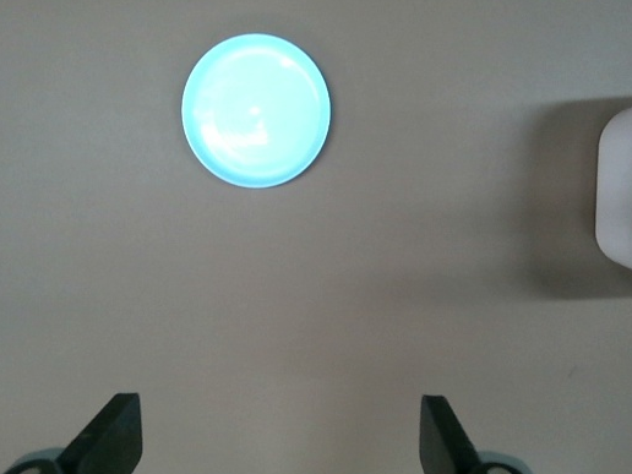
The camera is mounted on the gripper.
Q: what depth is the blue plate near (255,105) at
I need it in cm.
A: 59.8 cm
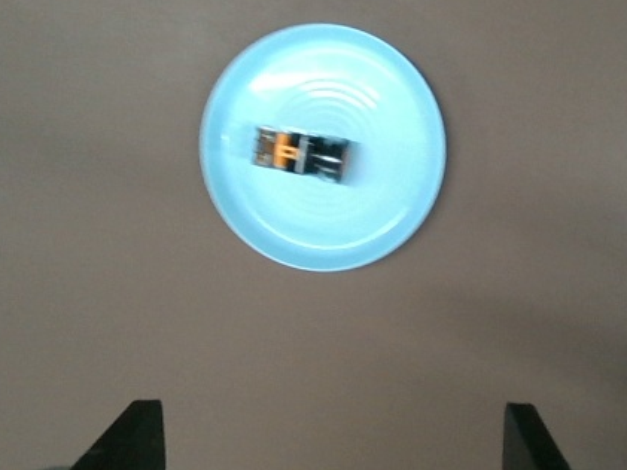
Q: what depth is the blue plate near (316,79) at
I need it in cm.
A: 43.9 cm
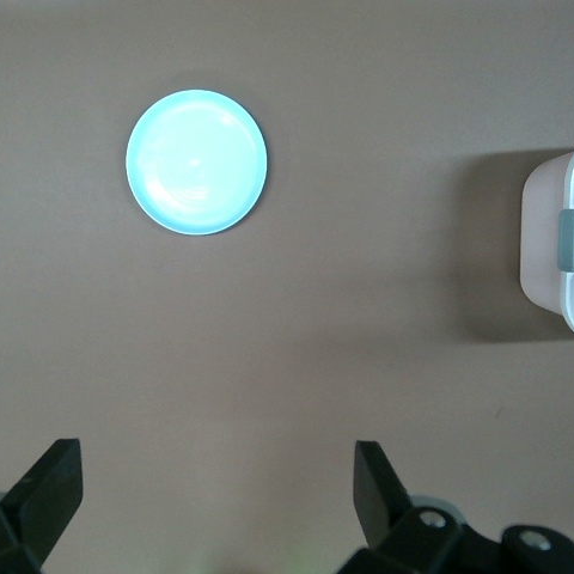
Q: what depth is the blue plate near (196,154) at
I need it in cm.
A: 61.5 cm
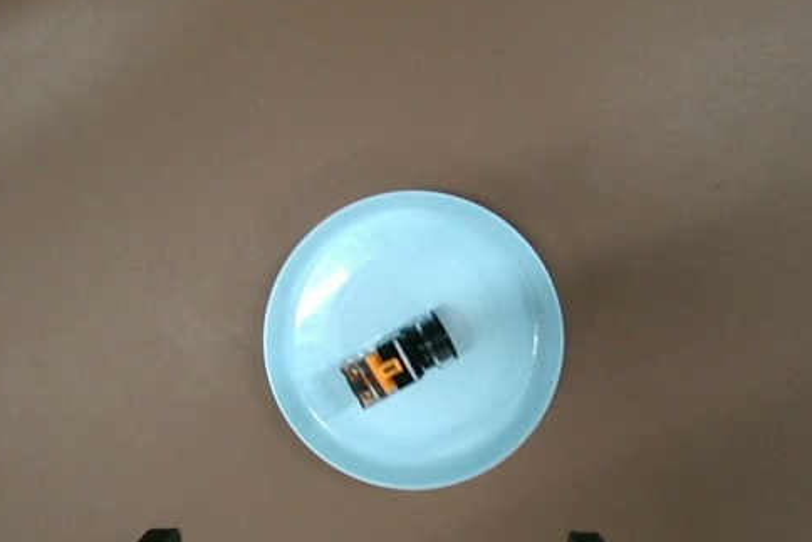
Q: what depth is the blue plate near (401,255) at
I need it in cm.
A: 40.9 cm
